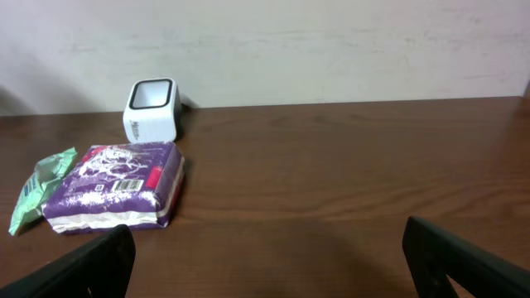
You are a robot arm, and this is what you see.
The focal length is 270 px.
The TCP must translate sideways to align with the mint-green packet at x=54, y=166, by 29 cm left.
Measured from the fingertips, the purple packet at x=118, y=189 is 26 cm away.
The depth of the mint-green packet at x=54, y=166 is 37 cm.
